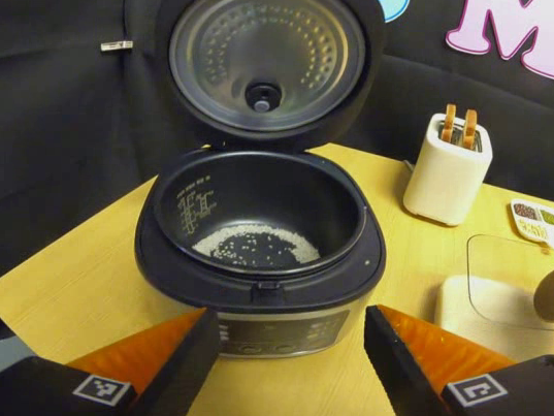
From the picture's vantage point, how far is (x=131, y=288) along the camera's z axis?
15.69 inches

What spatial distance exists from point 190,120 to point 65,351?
357 mm

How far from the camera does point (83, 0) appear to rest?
620mm

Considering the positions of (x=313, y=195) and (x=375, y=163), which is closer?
(x=313, y=195)

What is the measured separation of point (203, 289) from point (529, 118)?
86.2cm

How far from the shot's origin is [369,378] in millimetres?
316

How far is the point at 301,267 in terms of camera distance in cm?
26.0

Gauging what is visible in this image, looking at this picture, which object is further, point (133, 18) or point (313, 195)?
point (133, 18)

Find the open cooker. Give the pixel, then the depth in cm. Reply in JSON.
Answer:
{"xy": [260, 238], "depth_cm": 43.4}

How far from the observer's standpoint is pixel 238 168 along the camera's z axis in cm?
41.1

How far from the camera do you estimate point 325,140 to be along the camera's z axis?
16.17 inches

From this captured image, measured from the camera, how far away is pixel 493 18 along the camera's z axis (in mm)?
537

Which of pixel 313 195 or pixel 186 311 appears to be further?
pixel 313 195

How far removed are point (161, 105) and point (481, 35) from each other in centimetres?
94.4

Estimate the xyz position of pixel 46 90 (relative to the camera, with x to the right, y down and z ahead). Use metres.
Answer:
(-0.629, -0.327, 0.675)

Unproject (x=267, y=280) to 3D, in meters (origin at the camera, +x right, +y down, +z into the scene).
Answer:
(-0.008, 0.065, 0.256)

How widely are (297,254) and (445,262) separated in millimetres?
255

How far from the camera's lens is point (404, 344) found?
113 millimetres
